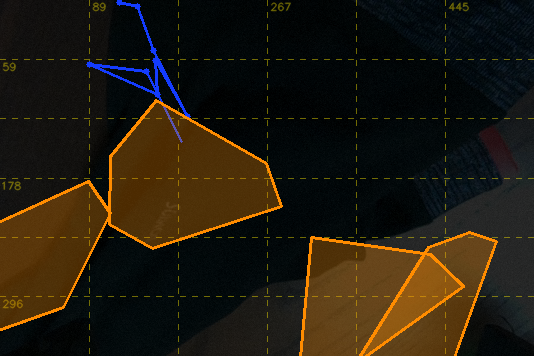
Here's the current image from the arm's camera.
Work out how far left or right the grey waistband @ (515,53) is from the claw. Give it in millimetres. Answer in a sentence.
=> It comes to 73 millimetres right.
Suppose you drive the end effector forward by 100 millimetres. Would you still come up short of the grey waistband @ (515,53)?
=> no
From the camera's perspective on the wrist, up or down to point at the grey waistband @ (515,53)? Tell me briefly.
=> In the picture, up.
